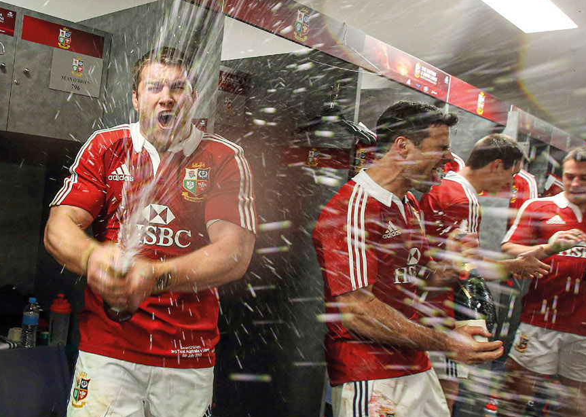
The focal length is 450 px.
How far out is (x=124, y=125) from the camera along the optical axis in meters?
0.91

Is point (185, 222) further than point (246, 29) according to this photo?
No

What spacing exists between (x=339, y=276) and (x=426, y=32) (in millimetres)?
2602

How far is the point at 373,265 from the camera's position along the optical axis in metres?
0.77

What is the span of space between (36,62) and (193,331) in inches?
31.6

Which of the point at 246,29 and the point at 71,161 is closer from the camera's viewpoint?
the point at 71,161

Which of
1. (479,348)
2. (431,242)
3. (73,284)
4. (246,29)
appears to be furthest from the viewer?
(246,29)

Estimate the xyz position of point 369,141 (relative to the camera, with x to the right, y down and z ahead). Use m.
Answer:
(0.22, -0.19, 1.28)

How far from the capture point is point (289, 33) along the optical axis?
126cm

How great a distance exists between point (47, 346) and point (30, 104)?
1.94 ft

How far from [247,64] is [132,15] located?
1.39 feet

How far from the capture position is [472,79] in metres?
2.74

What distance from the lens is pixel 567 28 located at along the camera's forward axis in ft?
7.54

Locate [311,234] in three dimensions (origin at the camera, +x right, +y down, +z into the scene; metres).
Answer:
(0.06, 0.08, 1.34)

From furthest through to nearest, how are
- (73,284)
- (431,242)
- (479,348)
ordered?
(73,284)
(431,242)
(479,348)

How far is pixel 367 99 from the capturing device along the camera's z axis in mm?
1887

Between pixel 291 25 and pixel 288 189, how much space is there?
18.2 inches

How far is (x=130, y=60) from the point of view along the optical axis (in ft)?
4.04

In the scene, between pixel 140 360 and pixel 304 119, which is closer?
pixel 140 360

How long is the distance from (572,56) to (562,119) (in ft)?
4.11

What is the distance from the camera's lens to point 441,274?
107 centimetres

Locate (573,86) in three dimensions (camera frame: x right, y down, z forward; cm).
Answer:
(122, -53, 192)

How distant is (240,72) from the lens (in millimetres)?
1552
